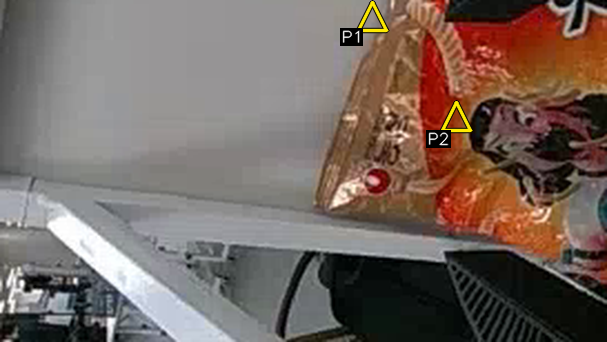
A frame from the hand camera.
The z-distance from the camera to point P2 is 22 cm.
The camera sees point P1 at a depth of 23 cm.
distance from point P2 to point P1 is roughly 6 cm
